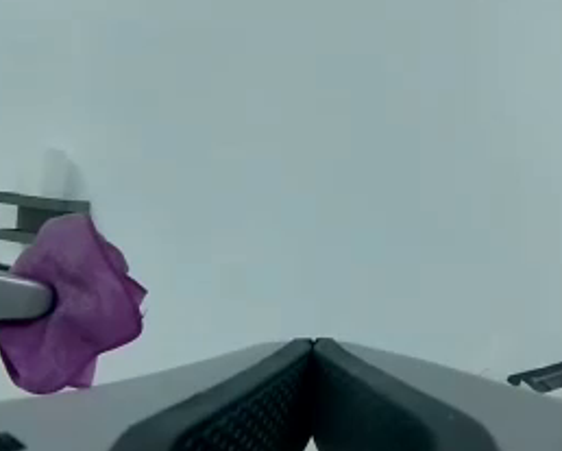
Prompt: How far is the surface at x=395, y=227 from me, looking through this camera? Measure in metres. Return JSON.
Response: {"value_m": 0.653}

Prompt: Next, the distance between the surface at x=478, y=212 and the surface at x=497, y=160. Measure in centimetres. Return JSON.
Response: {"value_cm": 14.3}

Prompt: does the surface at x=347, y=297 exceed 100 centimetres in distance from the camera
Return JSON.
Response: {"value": false}

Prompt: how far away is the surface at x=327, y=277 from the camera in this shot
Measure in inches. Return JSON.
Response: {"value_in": 25.3}

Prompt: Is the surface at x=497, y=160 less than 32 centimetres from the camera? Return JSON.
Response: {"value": false}

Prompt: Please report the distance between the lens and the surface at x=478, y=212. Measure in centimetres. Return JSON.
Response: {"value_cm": 67.1}

